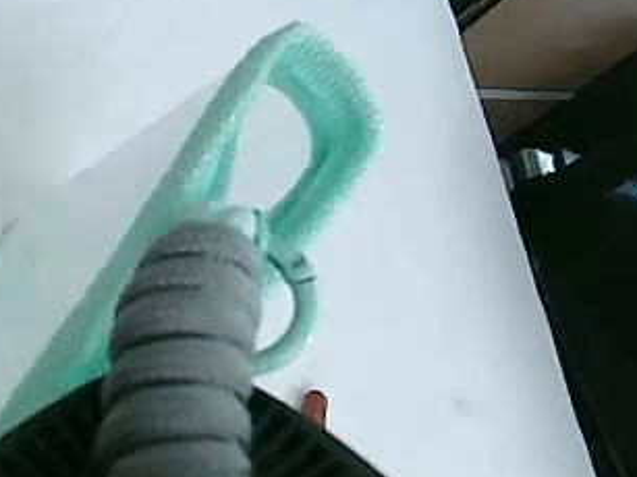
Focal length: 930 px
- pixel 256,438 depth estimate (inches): 4
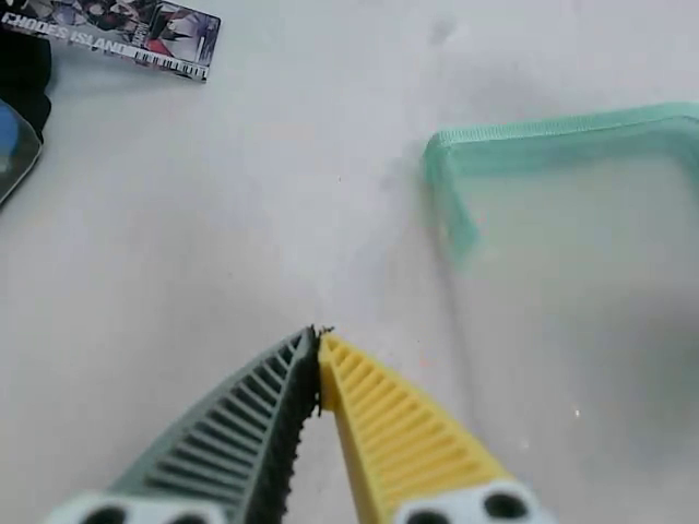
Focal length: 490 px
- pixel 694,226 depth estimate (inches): 8
